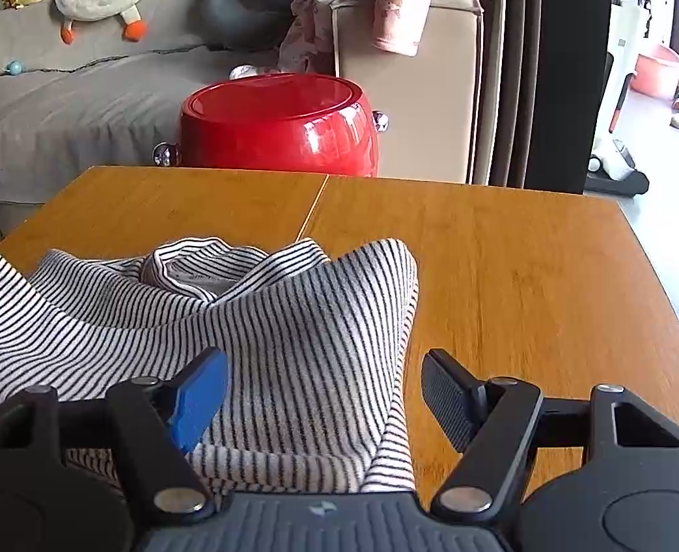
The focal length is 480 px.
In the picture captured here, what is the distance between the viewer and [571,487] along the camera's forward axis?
0.059 metres

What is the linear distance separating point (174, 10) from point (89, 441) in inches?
61.16

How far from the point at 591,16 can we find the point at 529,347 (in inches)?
45.17

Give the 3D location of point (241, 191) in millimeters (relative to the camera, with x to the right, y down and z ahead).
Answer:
(-86, -73, 414)

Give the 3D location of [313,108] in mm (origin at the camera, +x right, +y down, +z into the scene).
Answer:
(-28, -186, 517)

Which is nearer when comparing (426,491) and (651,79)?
(426,491)

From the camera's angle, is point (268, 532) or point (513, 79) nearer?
point (268, 532)

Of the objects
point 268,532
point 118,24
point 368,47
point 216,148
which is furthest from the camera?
point 118,24

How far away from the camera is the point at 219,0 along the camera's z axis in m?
1.177

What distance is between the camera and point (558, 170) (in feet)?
3.952

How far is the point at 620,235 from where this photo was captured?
346 mm

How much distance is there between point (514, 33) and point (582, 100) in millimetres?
439

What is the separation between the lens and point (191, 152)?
0.522 m

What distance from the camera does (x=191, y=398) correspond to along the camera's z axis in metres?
0.102

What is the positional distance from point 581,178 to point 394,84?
831 millimetres

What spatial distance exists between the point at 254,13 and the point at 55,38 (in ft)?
2.805

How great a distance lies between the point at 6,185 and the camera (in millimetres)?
1048

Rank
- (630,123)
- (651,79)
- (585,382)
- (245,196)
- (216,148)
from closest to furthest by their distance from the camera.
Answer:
(585,382) → (245,196) → (216,148) → (630,123) → (651,79)

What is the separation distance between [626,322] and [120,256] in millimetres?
356

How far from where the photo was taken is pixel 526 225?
0.361 metres

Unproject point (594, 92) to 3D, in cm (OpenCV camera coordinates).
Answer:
(70.6, -49.0, 113.2)

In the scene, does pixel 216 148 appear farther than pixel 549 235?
Yes

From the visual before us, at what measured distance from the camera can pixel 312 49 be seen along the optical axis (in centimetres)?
80.2
